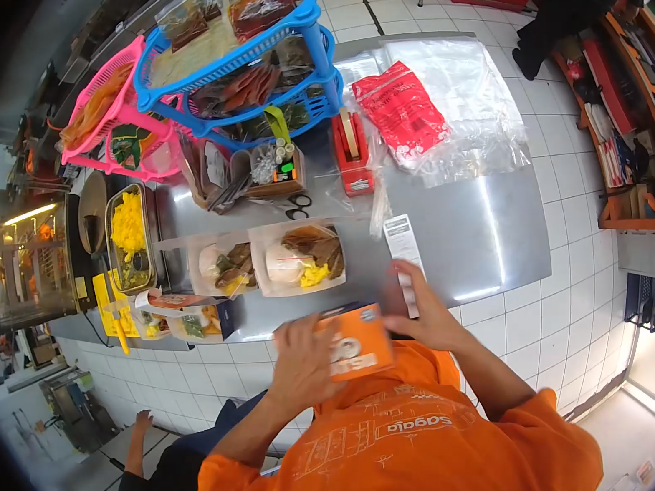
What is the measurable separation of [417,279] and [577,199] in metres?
1.752

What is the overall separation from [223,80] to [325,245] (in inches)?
14.87

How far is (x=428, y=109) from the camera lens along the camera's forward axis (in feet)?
1.433

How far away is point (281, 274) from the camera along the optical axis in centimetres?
51.1

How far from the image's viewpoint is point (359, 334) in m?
0.357

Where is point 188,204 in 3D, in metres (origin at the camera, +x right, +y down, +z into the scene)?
(-0.387, -0.113, 0.629)

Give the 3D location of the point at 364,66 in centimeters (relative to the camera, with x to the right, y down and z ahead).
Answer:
(7.5, -40.6, 47.2)

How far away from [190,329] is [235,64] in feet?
1.964

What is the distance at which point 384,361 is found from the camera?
35.2cm

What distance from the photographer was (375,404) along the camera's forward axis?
321 millimetres

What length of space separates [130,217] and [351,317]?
26.59 inches

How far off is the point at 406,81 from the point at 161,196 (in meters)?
0.721

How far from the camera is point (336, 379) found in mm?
352

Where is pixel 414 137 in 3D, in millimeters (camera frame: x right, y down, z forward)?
(170, -216, 457)

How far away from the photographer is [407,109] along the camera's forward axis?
0.449 metres

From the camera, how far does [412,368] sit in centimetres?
43.9

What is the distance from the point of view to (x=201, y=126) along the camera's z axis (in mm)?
358

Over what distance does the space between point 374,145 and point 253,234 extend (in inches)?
11.84
